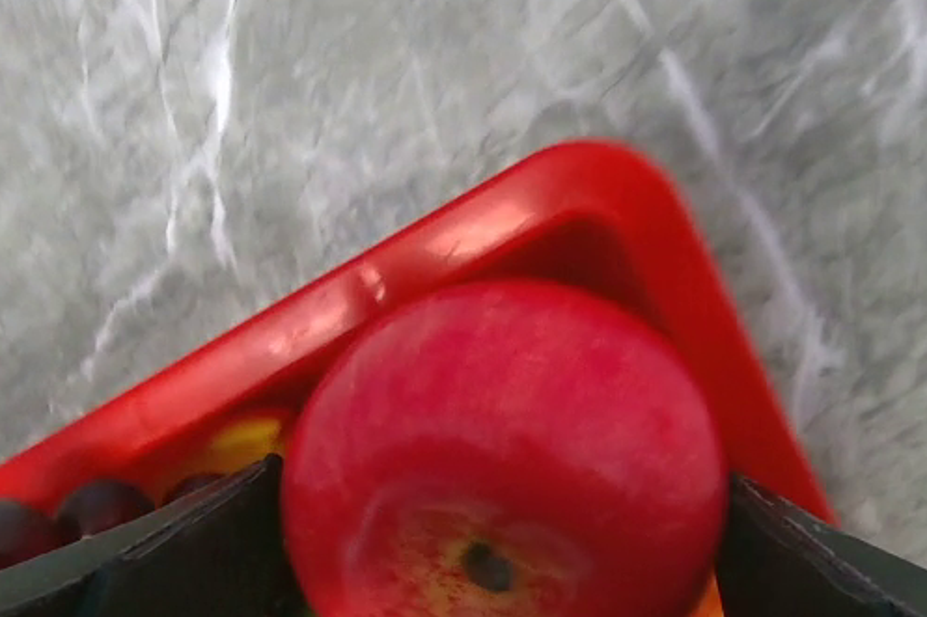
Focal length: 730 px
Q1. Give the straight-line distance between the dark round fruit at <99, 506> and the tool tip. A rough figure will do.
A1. 8 centimetres

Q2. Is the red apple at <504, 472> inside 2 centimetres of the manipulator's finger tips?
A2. Nope

